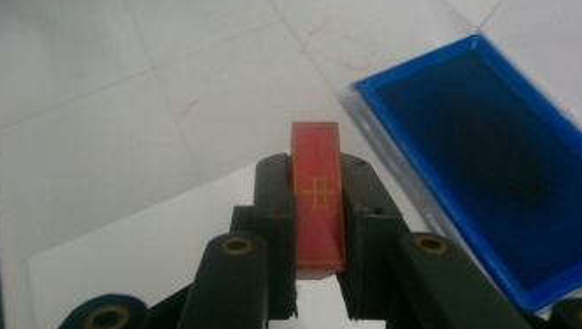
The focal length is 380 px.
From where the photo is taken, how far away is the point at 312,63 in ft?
0.778

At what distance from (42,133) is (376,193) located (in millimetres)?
214

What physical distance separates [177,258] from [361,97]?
126 mm

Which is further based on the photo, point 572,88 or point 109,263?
point 572,88

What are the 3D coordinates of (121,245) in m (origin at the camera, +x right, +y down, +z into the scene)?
(-0.085, 0.041, 0.187)

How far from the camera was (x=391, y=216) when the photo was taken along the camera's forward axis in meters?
0.076

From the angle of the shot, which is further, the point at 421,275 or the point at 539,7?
the point at 539,7

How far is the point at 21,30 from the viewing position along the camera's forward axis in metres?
0.257

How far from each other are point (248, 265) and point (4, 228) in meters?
0.191

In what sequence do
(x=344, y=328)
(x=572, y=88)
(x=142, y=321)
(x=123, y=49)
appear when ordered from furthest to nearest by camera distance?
(x=123, y=49) > (x=572, y=88) > (x=344, y=328) > (x=142, y=321)

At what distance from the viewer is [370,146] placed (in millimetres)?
208

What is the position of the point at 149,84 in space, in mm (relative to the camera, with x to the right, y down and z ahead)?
(-88, -49, 233)

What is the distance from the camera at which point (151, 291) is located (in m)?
0.176

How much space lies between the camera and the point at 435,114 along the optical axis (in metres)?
0.199

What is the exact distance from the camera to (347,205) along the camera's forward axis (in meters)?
0.084

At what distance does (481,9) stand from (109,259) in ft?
0.888

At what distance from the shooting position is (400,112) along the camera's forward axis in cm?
20.0

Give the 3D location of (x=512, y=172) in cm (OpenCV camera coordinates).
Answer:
(10.4, 0.4, 18.3)

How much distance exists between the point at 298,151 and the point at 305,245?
2.3 centimetres

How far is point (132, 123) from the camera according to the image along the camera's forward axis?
0.722 ft

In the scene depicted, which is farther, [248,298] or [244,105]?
[244,105]

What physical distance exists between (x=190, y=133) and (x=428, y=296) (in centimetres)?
17.9

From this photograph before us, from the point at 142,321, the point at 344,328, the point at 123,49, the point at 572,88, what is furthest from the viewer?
the point at 123,49
